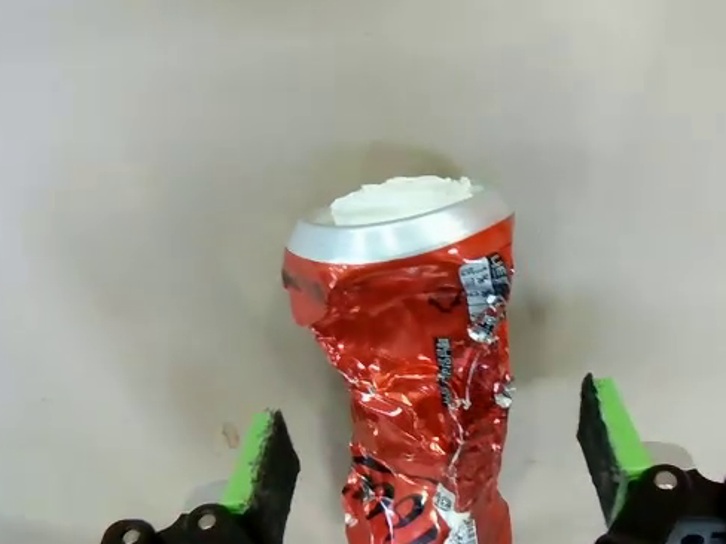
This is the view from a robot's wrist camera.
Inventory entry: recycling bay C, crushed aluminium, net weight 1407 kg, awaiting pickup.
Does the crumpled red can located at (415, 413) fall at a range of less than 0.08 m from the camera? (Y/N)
N

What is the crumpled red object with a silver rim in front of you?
A crushed drink can

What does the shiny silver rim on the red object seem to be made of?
Metal

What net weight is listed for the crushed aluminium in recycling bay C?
1407 kg

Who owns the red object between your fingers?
Can't tell from the photo

